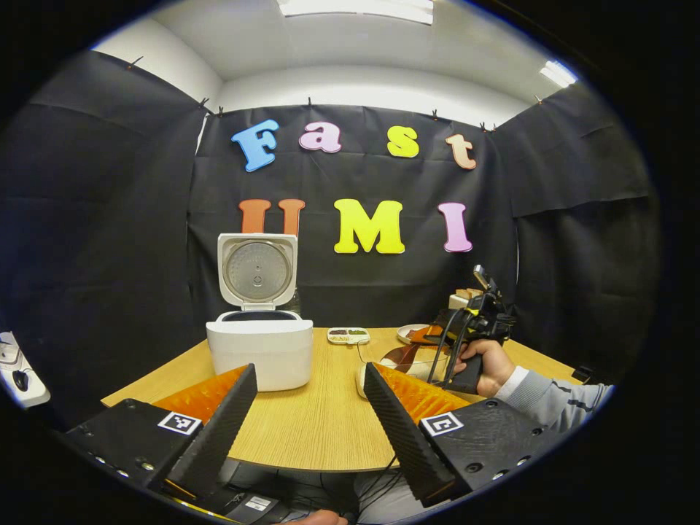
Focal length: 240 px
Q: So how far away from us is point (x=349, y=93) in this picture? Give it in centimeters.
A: 108.7
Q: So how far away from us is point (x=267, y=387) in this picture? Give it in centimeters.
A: 39.4
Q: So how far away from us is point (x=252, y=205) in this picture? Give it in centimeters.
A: 99.1
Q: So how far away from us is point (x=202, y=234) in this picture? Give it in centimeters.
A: 92.7
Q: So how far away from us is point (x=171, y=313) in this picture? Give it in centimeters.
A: 77.5
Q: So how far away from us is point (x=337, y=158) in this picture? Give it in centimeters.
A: 105.2
